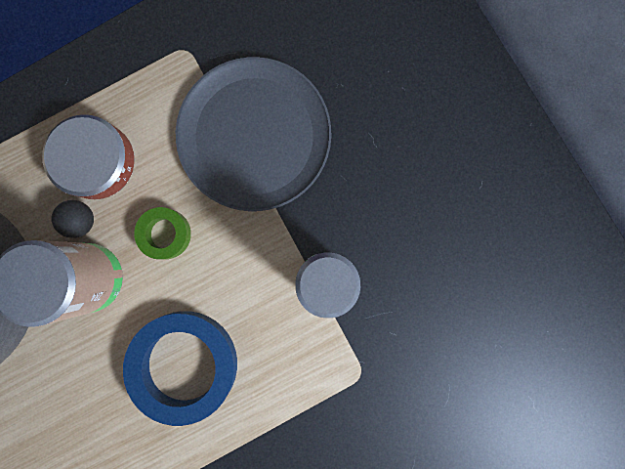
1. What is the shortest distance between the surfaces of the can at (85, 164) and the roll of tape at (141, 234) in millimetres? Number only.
40
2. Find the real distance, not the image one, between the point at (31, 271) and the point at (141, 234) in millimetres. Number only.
114
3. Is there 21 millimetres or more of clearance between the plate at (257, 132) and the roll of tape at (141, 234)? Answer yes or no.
yes
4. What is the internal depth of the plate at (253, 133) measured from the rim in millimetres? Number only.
10
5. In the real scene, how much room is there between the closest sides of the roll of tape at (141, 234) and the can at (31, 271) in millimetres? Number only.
30
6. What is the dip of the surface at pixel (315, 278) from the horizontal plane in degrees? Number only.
0
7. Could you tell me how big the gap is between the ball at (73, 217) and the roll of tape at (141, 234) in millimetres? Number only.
45
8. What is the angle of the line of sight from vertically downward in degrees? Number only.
3
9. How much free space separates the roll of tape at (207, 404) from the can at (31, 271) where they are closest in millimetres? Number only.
45
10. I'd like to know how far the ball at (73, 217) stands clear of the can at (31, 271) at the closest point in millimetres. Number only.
6
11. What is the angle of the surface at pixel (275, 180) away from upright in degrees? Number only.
90
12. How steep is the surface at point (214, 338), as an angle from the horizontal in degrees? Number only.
0
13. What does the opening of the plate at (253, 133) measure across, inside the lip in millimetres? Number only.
163
